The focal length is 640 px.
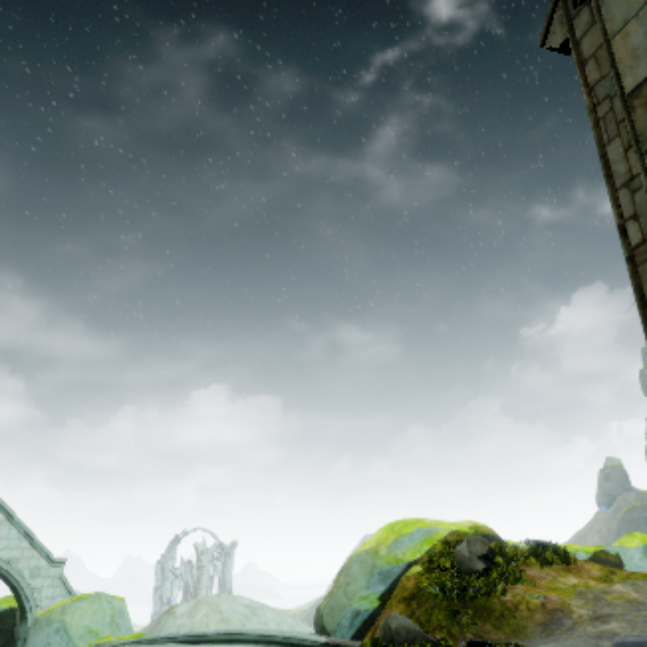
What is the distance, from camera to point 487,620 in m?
16.9

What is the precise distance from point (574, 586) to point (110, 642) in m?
15.3

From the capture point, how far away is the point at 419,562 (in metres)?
21.3

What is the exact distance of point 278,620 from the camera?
5875 centimetres

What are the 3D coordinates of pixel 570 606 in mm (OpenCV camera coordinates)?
(6800, 7522, 17388)

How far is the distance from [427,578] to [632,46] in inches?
713

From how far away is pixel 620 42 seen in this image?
131 inches

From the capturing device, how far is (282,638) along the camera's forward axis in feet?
61.7

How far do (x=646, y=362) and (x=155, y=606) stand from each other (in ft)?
217

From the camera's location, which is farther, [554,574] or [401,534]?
[401,534]

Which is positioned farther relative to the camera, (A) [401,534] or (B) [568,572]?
(A) [401,534]

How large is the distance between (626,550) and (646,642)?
15645 millimetres

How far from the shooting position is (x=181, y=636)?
20330mm

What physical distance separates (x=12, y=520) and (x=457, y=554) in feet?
63.5

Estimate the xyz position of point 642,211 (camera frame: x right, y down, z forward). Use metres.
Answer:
(3.50, -1.24, 6.45)

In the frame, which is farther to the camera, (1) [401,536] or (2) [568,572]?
(1) [401,536]

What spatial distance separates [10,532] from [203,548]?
59.7 metres

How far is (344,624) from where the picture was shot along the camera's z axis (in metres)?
21.3

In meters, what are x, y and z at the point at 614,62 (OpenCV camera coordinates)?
(1.82, -1.64, 3.61)

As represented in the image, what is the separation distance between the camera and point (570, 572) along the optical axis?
20.2m

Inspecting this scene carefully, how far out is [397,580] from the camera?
21.8 metres
